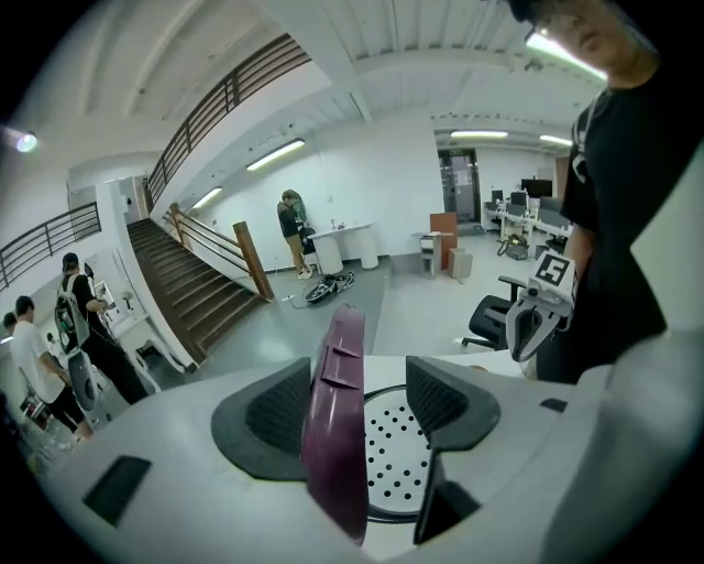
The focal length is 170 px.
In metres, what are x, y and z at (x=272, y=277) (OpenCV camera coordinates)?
(-1.914, -0.040, 3.530)

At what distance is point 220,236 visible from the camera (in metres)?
2.195

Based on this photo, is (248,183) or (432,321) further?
(248,183)

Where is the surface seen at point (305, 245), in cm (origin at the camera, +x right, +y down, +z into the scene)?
(-94.0, -62.1, 294.0)

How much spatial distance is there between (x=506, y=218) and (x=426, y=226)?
10.297ft

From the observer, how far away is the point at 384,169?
243.5 cm

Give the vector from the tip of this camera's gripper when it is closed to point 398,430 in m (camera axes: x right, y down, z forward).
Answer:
(0.073, 0.237, 0.137)

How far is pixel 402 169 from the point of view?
2.376m

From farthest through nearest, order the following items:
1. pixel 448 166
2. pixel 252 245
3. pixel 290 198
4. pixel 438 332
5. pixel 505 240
pixel 448 166 > pixel 505 240 > pixel 290 198 > pixel 252 245 > pixel 438 332

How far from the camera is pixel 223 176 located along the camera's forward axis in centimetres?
273.8

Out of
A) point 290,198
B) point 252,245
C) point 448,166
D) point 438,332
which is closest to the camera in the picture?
point 438,332

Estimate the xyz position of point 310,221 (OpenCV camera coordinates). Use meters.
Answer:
(-0.901, -1.124, 3.115)

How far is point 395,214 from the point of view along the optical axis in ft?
8.947

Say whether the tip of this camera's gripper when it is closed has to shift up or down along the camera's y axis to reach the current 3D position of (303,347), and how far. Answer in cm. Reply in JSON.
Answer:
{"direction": "down", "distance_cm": 59.5}

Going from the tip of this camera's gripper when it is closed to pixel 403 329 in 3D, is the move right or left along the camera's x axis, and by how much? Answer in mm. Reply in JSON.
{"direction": "right", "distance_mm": 510}

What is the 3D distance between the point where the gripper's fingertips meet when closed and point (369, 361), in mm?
584

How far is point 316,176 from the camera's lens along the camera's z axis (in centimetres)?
271.0

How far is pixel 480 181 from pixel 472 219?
1.217m

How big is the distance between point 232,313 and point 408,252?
3.069m

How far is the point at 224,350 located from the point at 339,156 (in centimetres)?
330.7

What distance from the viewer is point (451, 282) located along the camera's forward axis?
2.390 meters

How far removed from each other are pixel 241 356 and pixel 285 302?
1013mm

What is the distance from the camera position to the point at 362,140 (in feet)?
7.485

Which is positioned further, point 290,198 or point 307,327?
point 290,198

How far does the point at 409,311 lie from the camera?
79.04 inches

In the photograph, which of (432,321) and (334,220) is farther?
(334,220)

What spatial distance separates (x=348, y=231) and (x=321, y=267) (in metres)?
0.791
